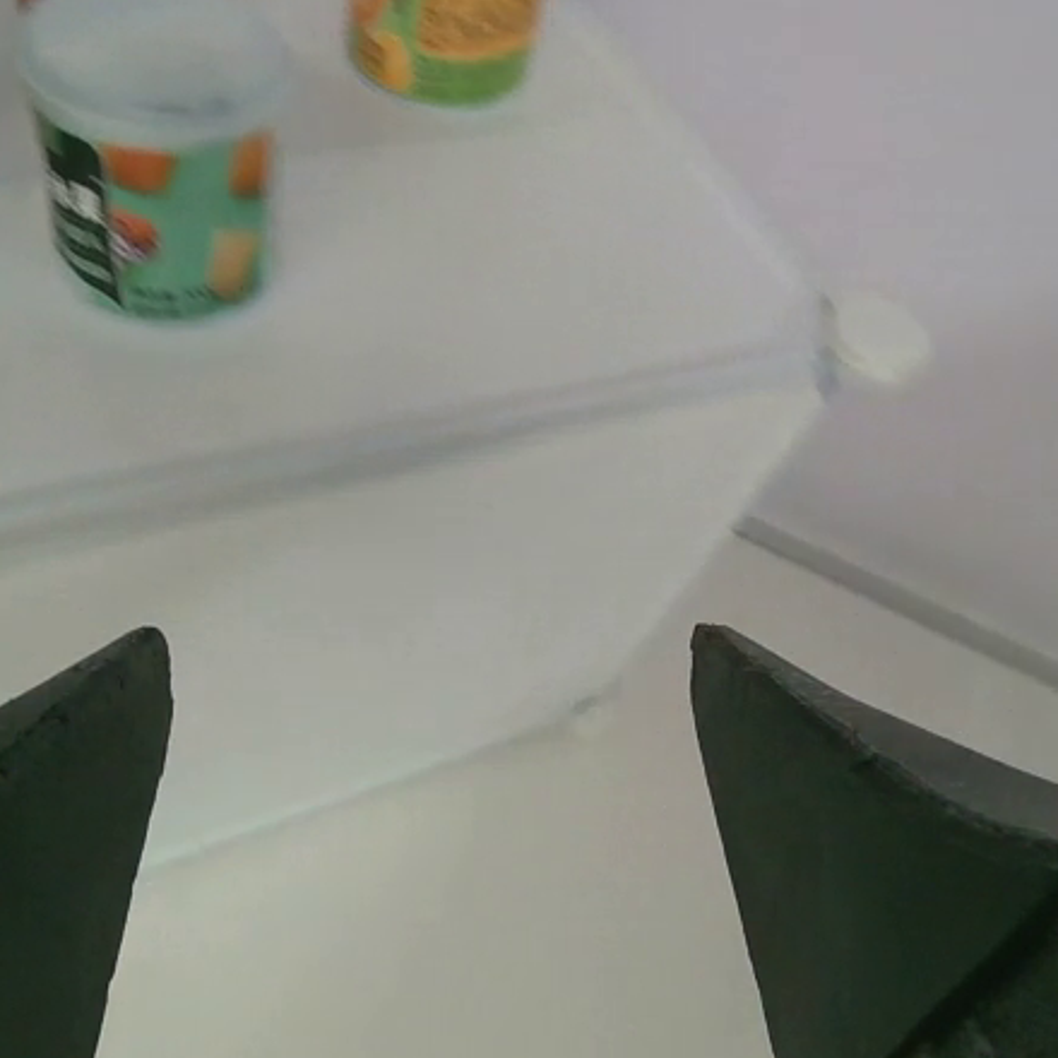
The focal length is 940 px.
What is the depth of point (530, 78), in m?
0.38
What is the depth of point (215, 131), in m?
0.22
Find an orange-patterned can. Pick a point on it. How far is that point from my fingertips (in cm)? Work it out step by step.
Where the fingertips would meet: at (428, 654), depth ≈ 14.9 cm
Orange-patterned can: at (443, 30), depth ≈ 33.2 cm
Forward = object depth − fingertip depth = 33.2 − 14.9 = 18.3 cm
Right of the fingertips ≈ 0.3 cm
Down from the fingertips ≈ -20.0 cm
Distance = √(forward² + right² + down²) = √(18.3² + 0.3² + (-20.0)²) = 27.1 cm
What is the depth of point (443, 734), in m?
0.48
